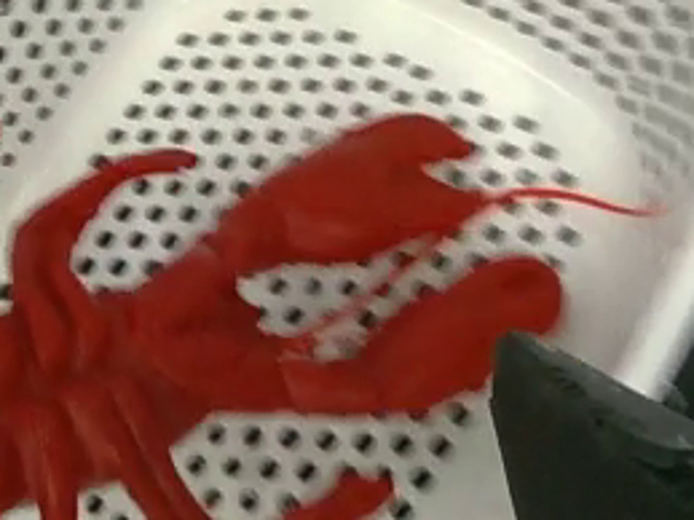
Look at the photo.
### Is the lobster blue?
No, it's red.

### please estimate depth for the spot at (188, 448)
It's about 34.7 centimeters away.

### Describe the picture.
A red lobster lies in a white basket with holes, with a dark gripper finger at the lower right.

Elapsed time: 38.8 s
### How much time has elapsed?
38.8 s

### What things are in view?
Red lobster, white perforated basket, dark gripper finger

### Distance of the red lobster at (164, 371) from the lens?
About 30.6 centimeters.

